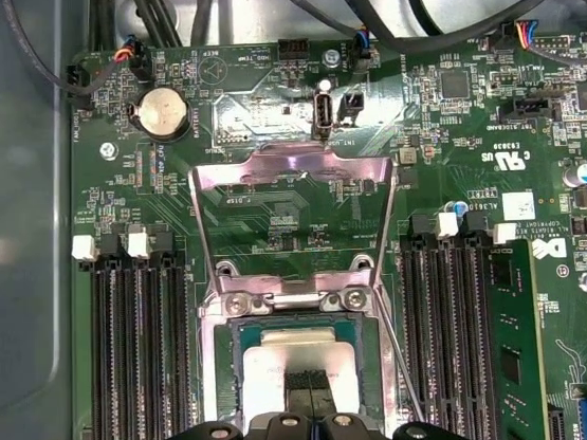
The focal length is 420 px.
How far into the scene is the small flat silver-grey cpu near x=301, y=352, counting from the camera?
about 6.3 inches

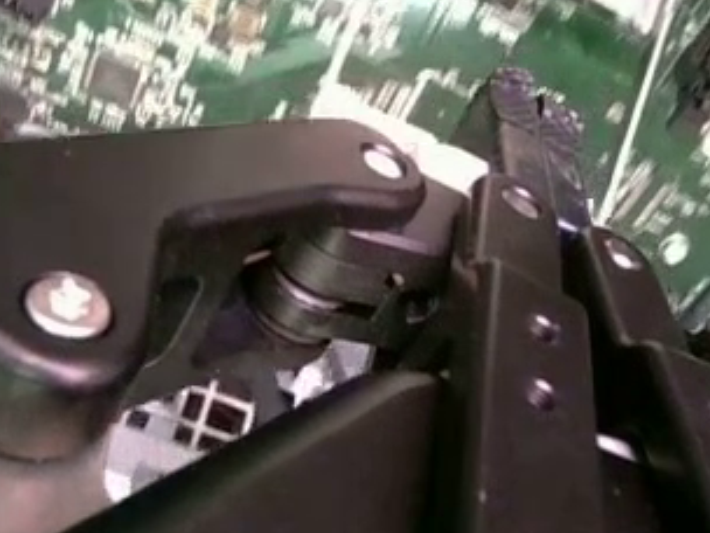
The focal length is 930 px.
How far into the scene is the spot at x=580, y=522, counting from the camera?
about 2.8 inches

